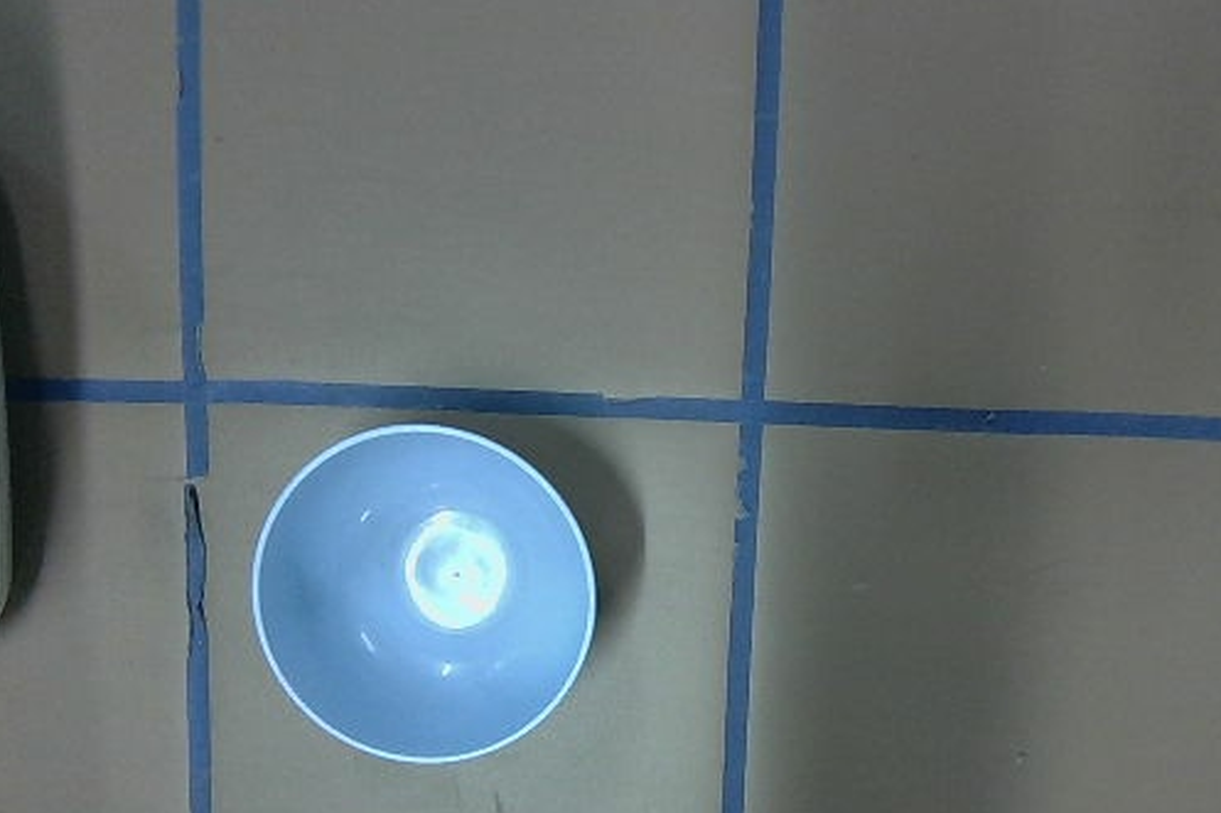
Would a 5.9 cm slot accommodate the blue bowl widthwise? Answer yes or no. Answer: No
